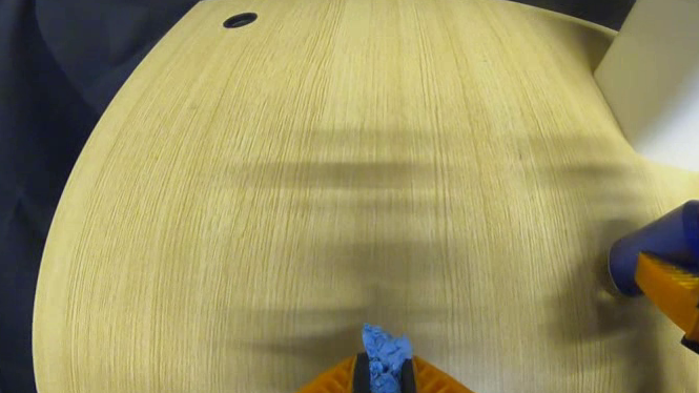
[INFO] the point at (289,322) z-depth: 17.7 centimeters
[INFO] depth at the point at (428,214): 20.7 centimeters
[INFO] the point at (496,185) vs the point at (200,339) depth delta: 4.3 centimeters
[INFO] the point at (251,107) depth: 26.4 centimeters
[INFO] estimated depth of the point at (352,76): 27.8 centimeters
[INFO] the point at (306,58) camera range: 29.6 centimeters
